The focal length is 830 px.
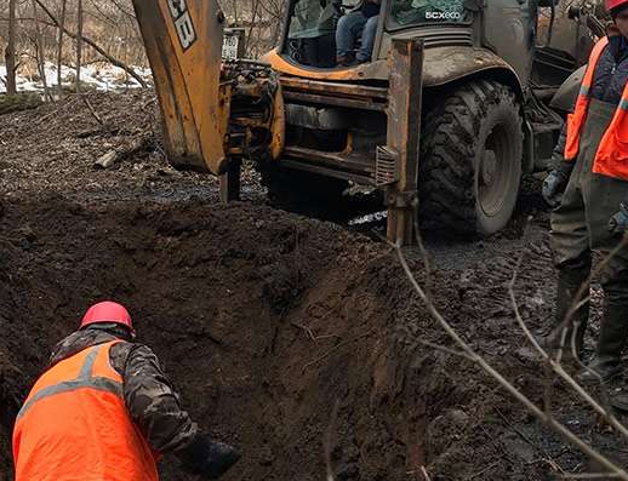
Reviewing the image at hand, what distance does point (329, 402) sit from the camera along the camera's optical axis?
5410 millimetres

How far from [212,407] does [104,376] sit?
251 centimetres

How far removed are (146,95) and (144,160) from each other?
287 cm

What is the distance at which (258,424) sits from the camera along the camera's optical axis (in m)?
5.70

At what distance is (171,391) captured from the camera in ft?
11.3

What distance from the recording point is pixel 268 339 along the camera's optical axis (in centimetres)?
611

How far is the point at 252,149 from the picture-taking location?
23.2 ft

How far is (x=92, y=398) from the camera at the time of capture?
11.0 feet

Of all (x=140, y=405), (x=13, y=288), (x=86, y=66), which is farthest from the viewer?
(x=86, y=66)

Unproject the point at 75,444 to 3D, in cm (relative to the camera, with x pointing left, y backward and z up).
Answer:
(94, -326, -81)

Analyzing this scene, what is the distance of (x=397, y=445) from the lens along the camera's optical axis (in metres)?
4.61

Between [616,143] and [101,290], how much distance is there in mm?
3833

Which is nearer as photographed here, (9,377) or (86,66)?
(9,377)

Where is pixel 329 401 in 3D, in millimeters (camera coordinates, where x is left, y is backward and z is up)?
(-98, -5402, -1046)

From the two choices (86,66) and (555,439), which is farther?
(86,66)

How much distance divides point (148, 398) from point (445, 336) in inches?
81.6

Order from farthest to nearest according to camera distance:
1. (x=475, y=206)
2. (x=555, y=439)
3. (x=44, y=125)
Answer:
1. (x=44, y=125)
2. (x=475, y=206)
3. (x=555, y=439)

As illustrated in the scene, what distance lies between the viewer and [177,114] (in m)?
6.64

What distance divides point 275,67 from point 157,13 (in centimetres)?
142

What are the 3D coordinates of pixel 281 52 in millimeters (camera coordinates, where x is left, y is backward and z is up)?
(296, -7669, 1721)

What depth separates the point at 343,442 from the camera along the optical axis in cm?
497

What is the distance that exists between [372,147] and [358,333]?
82.4 inches

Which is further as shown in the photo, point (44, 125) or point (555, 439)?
point (44, 125)
